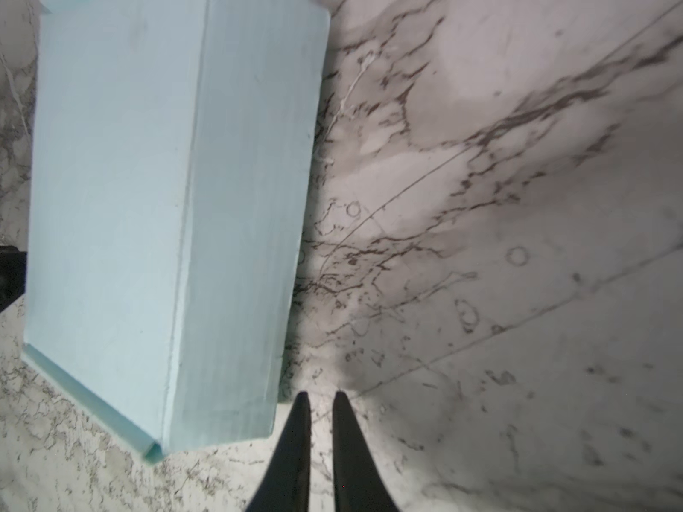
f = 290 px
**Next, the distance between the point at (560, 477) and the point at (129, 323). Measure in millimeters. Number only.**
137

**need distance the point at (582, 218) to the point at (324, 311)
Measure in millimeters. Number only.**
84

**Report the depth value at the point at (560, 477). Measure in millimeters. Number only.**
88

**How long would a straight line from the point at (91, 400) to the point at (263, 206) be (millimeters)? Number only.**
92

